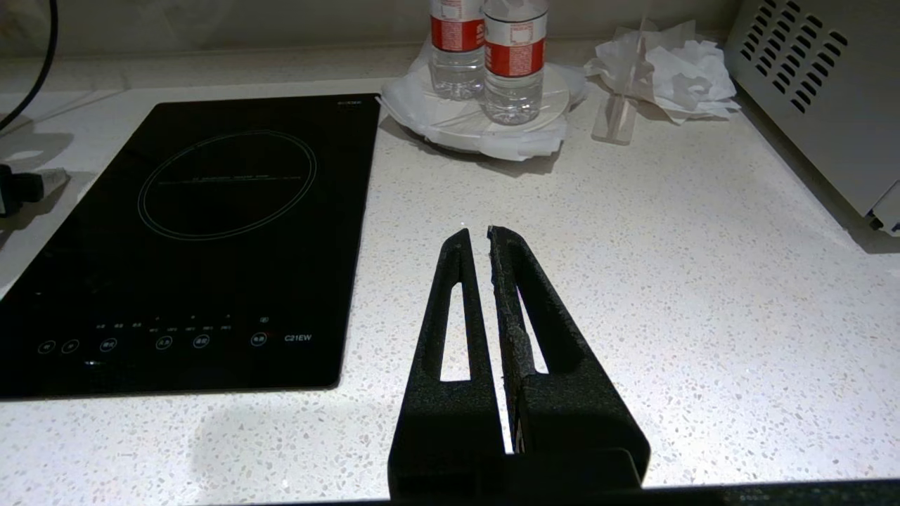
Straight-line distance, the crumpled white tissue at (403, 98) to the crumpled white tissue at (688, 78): 0.35 m.
